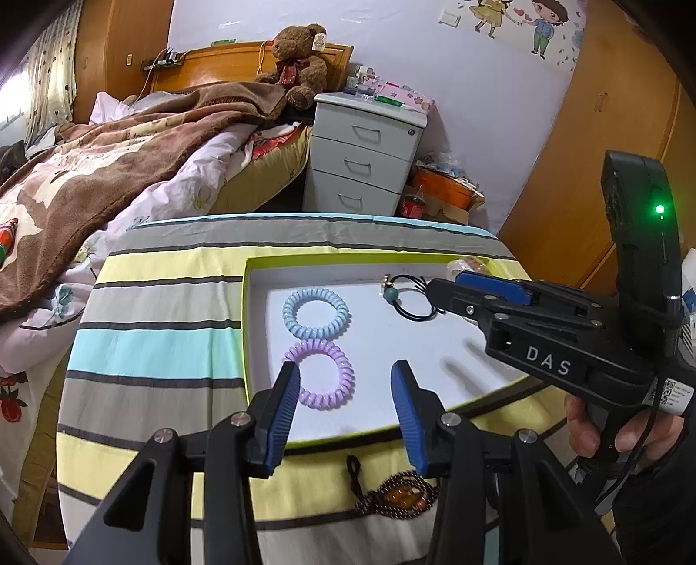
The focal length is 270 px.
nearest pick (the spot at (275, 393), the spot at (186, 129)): the spot at (275, 393)
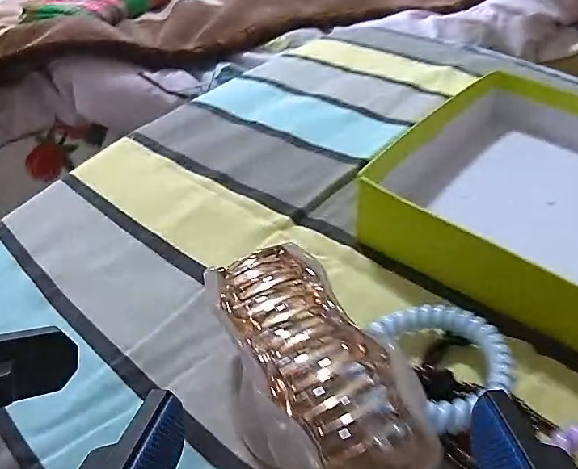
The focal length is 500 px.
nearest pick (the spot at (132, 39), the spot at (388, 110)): the spot at (388, 110)
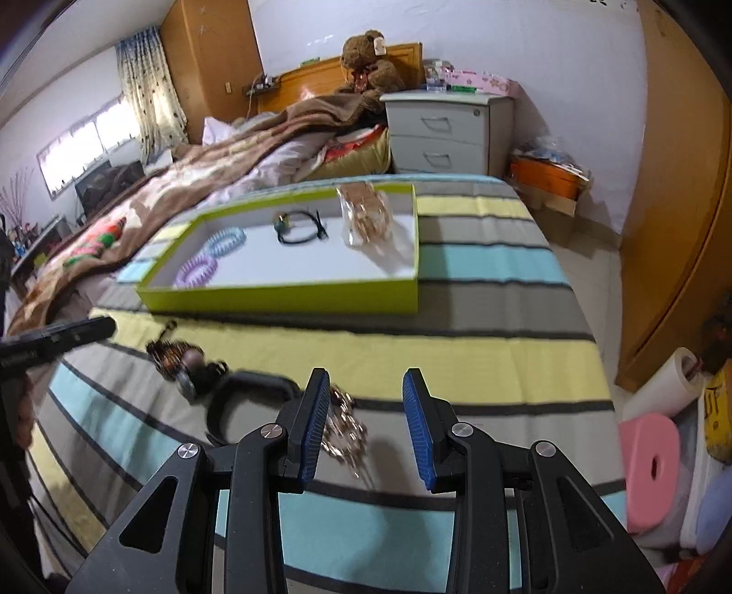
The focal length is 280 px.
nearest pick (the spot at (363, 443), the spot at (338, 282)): the spot at (363, 443)
